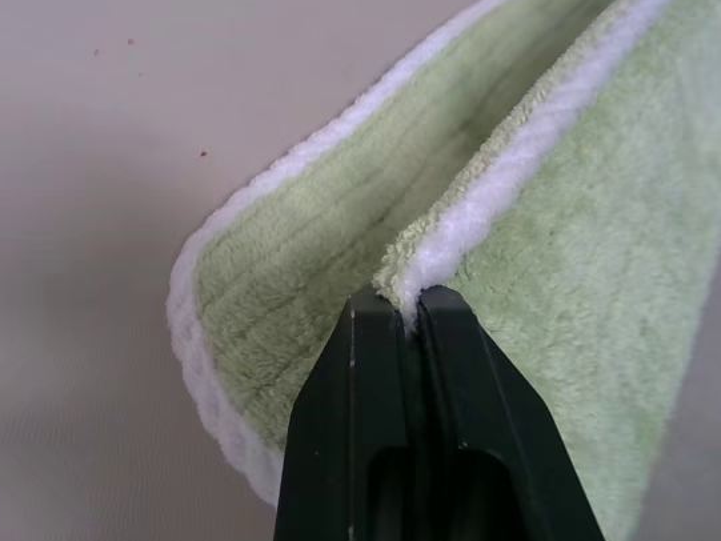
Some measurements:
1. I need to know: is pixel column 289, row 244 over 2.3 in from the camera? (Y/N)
Y
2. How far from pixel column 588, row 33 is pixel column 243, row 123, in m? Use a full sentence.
The direct distance between pixel column 243, row 123 and pixel column 588, row 33 works out to 0.103 m.
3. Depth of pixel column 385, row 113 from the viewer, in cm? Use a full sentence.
Along the camera's viewing axis, pixel column 385, row 113 is 16.5 cm out.
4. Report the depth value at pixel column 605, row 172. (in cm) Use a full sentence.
From where the picture was taken, pixel column 605, row 172 is about 13.5 cm away.
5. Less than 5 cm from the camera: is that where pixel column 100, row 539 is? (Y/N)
N
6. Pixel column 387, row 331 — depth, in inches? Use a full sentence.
Seen from the camera, pixel column 387, row 331 lies at a depth of 2.9 in.
